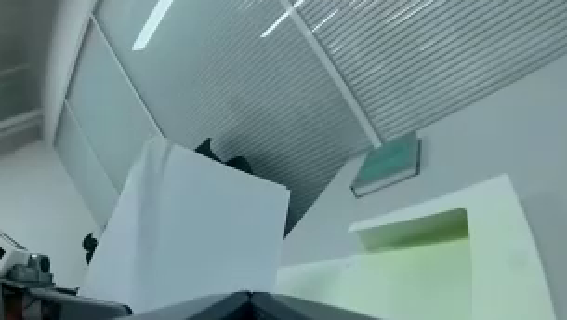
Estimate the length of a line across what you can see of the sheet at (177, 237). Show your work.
Real size ~ 20.3 cm
Endpoints: (112, 211), (275, 277)
Size in the image = sqrt((275 - 112)**2 + (277 - 211)**2) = 176 px
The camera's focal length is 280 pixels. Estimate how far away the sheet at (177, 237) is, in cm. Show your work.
Distance = focal length * real size / size in the image = 280 * 20.3 / 176 = 32.3 cm
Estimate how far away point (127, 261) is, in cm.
27.9
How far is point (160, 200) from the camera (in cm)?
30.8
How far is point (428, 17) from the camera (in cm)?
76.4
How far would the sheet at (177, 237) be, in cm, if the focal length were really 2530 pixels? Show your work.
Distance = focal length * real size / size in the image = 2530 * 20.3 / 176 = 291.8 cm
